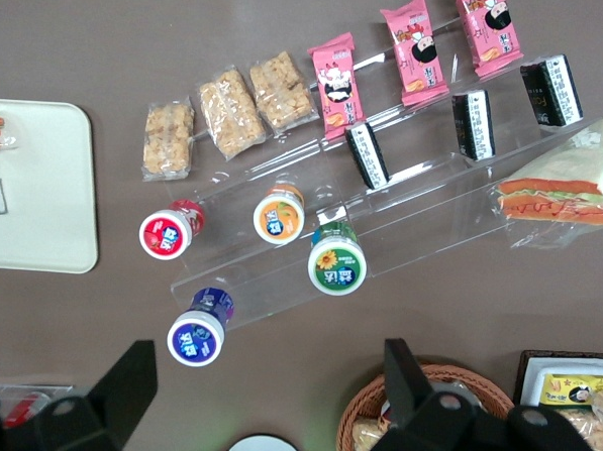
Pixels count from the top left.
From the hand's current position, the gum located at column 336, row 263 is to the right.
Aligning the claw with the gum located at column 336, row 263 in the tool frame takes 45 millimetres right and 25 millimetres down.
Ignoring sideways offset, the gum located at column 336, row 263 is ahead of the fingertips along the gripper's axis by 210 millimetres.
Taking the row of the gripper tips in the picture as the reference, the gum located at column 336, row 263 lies above it.
